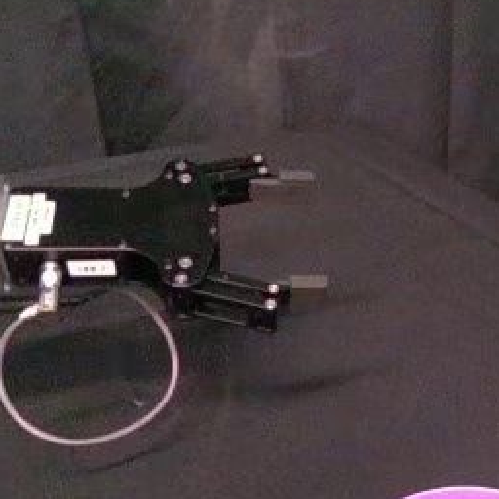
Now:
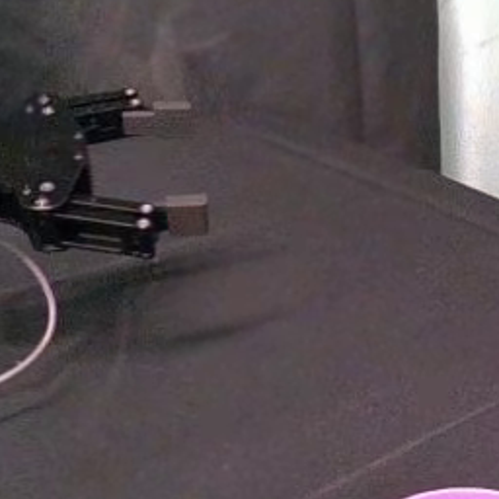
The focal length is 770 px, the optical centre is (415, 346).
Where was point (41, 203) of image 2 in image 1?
[181, 280]
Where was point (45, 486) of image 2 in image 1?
out of view
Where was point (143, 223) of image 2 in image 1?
[270, 303]
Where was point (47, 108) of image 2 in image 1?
[185, 175]
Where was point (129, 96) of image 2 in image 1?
[257, 163]
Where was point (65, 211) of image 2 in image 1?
[200, 287]
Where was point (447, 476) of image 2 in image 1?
out of view
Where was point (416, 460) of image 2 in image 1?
out of view
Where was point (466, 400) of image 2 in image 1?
out of view
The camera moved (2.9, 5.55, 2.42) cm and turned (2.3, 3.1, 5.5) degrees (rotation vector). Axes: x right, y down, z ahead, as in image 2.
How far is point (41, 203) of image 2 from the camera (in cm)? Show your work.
In image 1: (181, 280)
Lens distortion: small
Corrected for the turn = (181, 280) rotated by (-2.3, -3.1, -5.5) degrees = (131, 335)
Parallax in y = 335 - 203 = 132 px
Pixels from centre = 335 - 346 = -11 px
Depth = (focal length × move down - pixels from centre × move ahead) / parallax = (770 × 5.55 - (-11) × 2.42) / 132 = (4273.5 - (-26.62)) / 132 = 4300.12 / 132 = 32.6 cm
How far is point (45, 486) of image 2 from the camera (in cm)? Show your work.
In image 1: out of view, so can't triangulate
Depth by eye ≈ 32.1 cm
